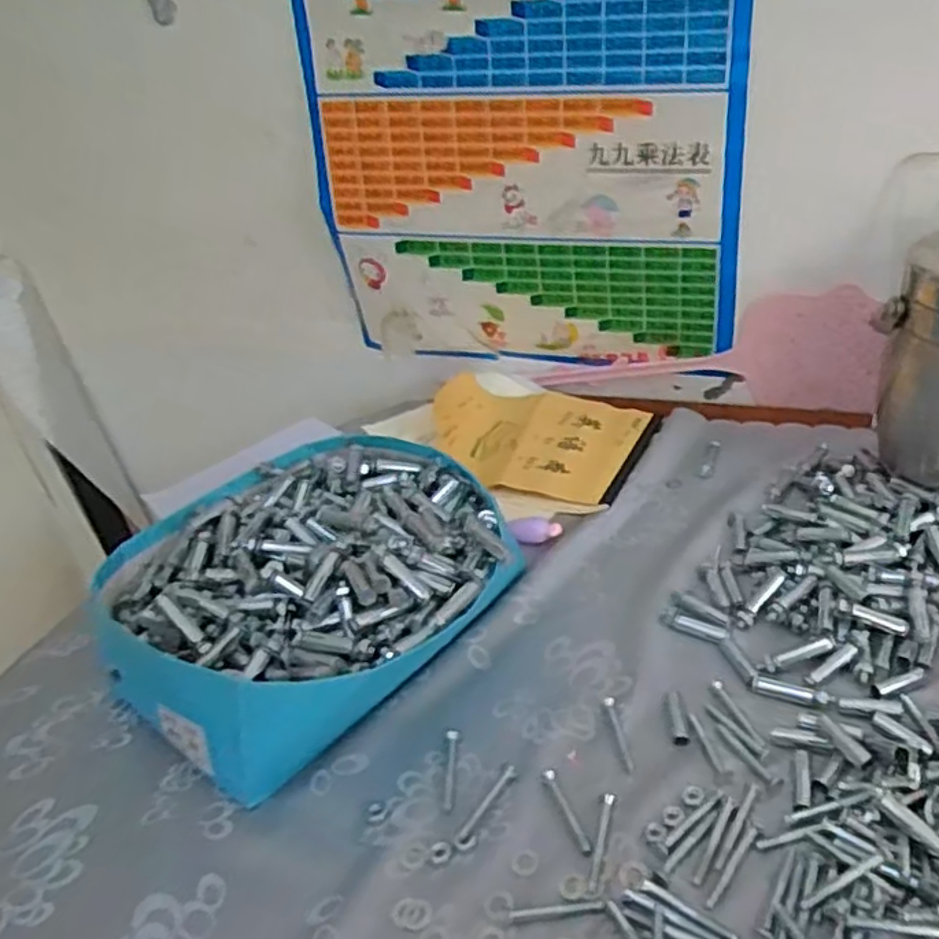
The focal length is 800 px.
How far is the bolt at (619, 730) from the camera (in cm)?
53.3
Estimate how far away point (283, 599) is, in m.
0.58
